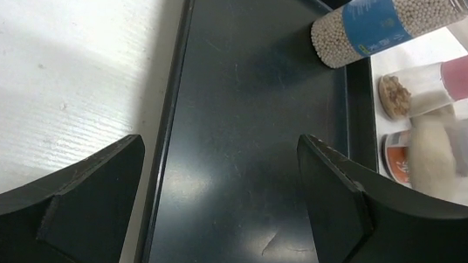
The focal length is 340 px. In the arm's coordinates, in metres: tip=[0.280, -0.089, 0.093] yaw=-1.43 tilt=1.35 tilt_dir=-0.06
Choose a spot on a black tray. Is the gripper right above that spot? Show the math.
Black tray: at (225, 235)
Going straight down, the gripper lands at: (157, 163)
Gap right in the picture ~ 0.069 m
Gap up in the picture ~ -0.035 m
Picture right, in the arm's axes = (cos(yaw), sin(yaw)) = (cos(-1.43), sin(-1.43)) = (0.140, -0.990)
Picture up, in the arm's axes = (-sin(yaw), cos(yaw)) = (0.990, 0.140)
Move = gap right * picture right + gap up * picture up = 0.069 * (0.140, -0.990) + (-0.035) * (0.990, 0.140) = (-0.025, -0.073) m
Target = tip + move = (0.280, -0.089) + (-0.025, -0.073) = (0.255, -0.162) m
Distance to move = sqrt((-0.025)**2 + (-0.073)**2) = 0.077 m
Lined up (within 0.02 m)? 0.077 >= 0.02, so no
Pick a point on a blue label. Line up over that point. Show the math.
Blue label: at (373, 25)
Going straight down, the gripper lands at: (157, 163)
Gap right in the picture ~ 0.180 m
Gap up in the picture ~ 0.145 m
Picture right, in the arm's axes = (cos(yaw), sin(yaw)) = (cos(-1.43), sin(-1.43)) = (0.140, -0.990)
Picture up, in the arm's axes = (-sin(yaw), cos(yaw)) = (0.990, 0.140)
Move = gap right * picture right + gap up * picture up = 0.180 * (0.140, -0.990) + 0.145 * (0.990, 0.140) = (0.169, -0.158) m
Target = tip + move = (0.280, -0.089) + (0.169, -0.158) = (0.449, -0.247) m
Distance to move = sqrt(0.169**2 + (-0.158)**2) = 0.231 m
Lined up already (within 0.02 m)? 0.231 >= 0.02, so no
